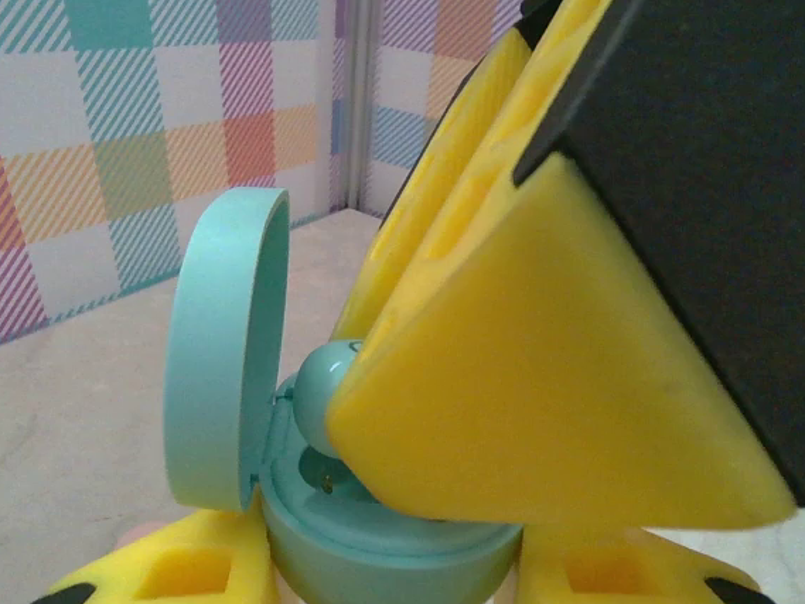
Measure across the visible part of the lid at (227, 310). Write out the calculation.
Real size ≈ 3.9 cm
Edges: (207, 506), (240, 188)
Apparent size = √((240 − 207)² + (506 − 188)²) = 320 px
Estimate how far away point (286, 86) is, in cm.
77.9
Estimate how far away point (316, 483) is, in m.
0.073
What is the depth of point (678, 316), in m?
0.038
